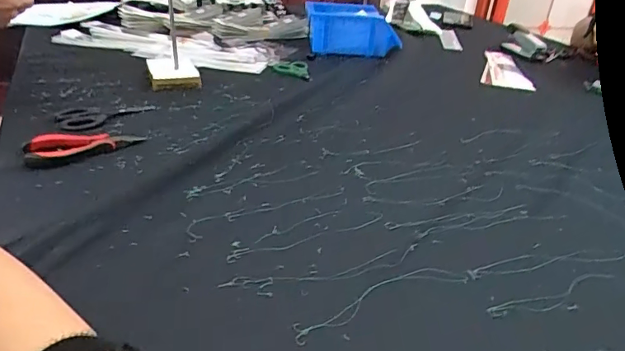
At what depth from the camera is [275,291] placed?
0.35 meters

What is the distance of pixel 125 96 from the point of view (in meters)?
0.65

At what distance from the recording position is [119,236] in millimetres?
387

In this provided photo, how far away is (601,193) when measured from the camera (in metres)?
0.51

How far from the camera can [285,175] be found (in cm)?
49.5

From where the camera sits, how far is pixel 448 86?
776mm

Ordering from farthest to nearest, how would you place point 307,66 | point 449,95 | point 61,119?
point 307,66 > point 449,95 > point 61,119

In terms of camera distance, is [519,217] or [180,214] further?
[519,217]

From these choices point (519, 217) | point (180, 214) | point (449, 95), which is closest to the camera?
point (180, 214)

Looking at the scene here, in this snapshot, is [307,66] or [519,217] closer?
[519,217]

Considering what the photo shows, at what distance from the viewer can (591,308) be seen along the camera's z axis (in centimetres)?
35.3

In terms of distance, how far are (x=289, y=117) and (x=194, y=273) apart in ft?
1.03

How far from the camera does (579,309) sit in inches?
13.85

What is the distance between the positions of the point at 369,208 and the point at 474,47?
2.371 feet

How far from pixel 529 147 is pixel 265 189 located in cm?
35.2

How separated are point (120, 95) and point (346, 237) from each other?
1.357 feet

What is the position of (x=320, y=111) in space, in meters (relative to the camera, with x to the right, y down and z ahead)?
(0.011, -0.088, 0.645)

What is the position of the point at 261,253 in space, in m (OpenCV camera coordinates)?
(-0.041, 0.063, 0.380)

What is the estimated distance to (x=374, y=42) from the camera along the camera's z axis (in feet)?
2.98

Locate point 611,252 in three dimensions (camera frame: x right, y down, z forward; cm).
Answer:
(26.9, 6.9, 42.1)

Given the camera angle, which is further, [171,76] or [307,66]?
[307,66]

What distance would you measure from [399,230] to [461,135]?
237mm

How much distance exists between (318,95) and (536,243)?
36.7cm
